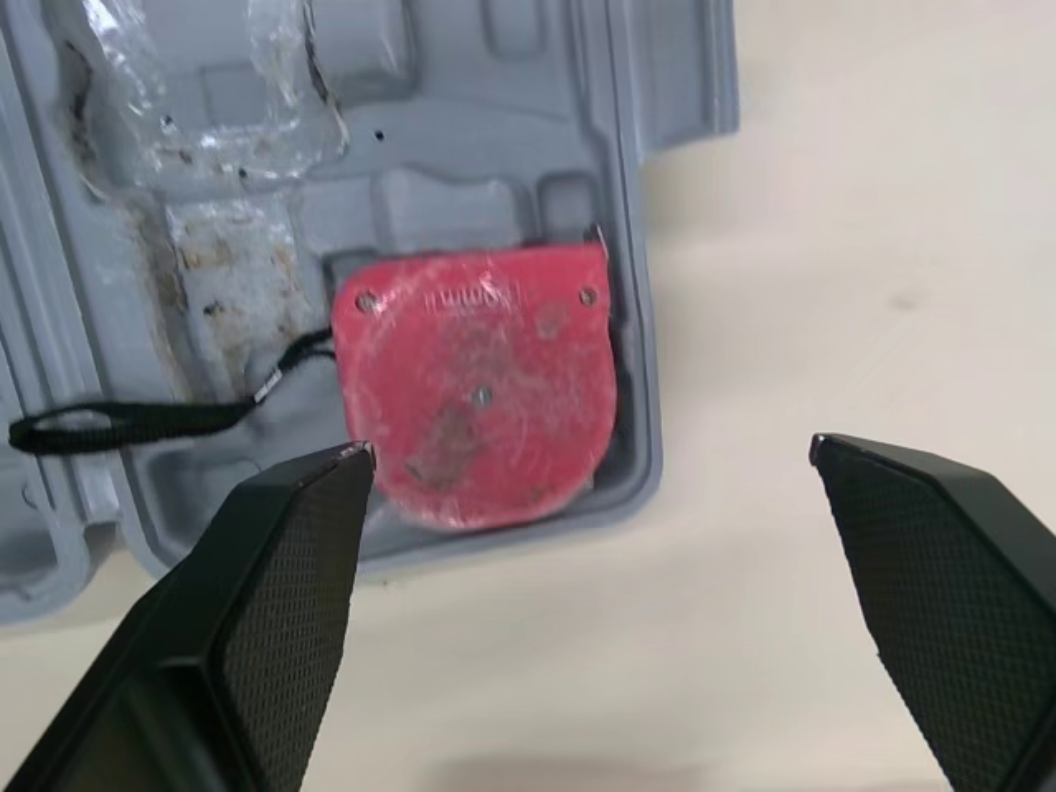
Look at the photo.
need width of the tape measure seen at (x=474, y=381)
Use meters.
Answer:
0.059
